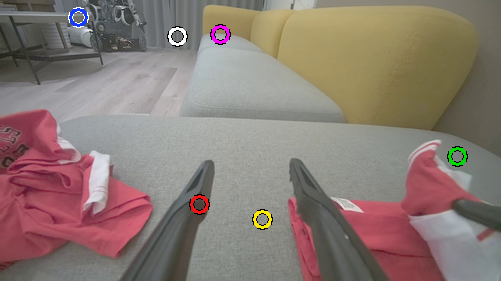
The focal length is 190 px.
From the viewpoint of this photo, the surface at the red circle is 7.9cm away.
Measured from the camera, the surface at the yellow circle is 20.6cm away.
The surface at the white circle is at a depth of 313.9cm.
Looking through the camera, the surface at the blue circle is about 146.2cm away.
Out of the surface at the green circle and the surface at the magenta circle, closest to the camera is the surface at the green circle.
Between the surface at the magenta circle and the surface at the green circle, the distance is 270.6cm.
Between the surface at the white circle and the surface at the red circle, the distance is 379.8cm.
